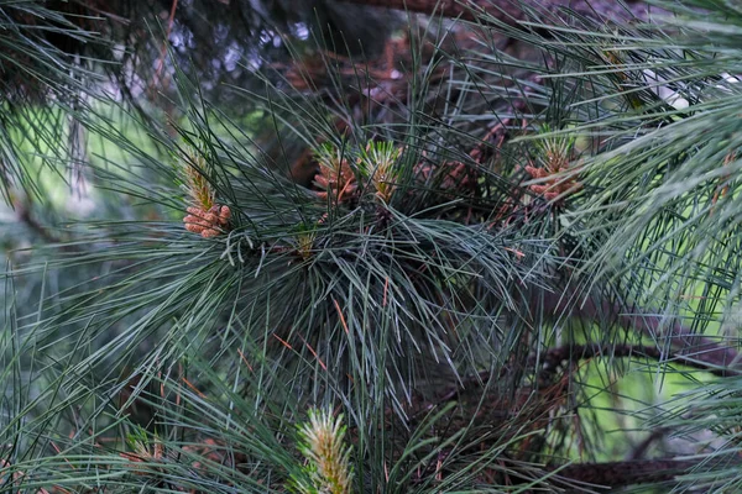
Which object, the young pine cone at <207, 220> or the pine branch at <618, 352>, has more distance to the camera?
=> the pine branch
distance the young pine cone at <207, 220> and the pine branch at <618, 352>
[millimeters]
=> 543 mm
